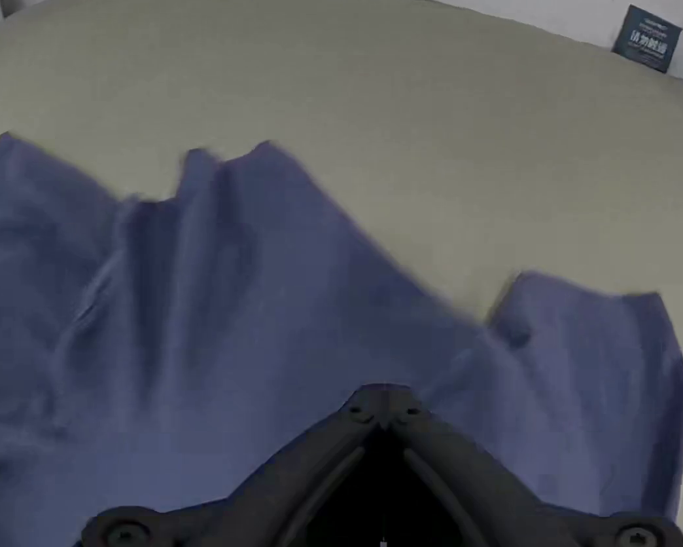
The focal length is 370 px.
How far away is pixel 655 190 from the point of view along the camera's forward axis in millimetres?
271

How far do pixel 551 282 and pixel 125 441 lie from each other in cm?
26.6

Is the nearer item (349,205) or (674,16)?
(349,205)

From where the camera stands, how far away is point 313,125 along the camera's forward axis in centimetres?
29.6

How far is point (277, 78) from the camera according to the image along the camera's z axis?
34.6cm

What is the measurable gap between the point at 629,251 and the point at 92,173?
1.421 feet

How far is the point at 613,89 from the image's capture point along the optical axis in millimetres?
418

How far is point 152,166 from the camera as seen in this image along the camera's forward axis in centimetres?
26.2

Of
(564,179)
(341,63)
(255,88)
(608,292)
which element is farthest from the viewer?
(341,63)

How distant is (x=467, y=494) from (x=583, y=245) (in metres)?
0.237

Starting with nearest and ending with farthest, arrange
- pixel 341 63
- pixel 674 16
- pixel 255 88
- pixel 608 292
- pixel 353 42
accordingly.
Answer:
1. pixel 608 292
2. pixel 255 88
3. pixel 341 63
4. pixel 353 42
5. pixel 674 16

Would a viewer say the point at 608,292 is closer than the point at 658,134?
Yes

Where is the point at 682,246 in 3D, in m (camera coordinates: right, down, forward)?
(0.296, -0.013, 0.232)

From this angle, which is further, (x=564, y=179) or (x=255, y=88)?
(x=255, y=88)

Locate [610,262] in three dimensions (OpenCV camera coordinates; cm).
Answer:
(19.4, -0.3, 22.3)

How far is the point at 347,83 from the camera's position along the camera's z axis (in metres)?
0.343

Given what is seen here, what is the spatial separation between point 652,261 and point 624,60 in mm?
688

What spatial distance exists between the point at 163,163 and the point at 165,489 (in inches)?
8.83

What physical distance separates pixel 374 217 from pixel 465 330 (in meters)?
0.094

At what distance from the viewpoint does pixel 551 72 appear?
0.422 m

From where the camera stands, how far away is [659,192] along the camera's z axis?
0.888 ft

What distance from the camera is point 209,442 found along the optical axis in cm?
16.9

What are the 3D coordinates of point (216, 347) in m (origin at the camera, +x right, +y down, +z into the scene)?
(-0.065, 0.039, 0.188)
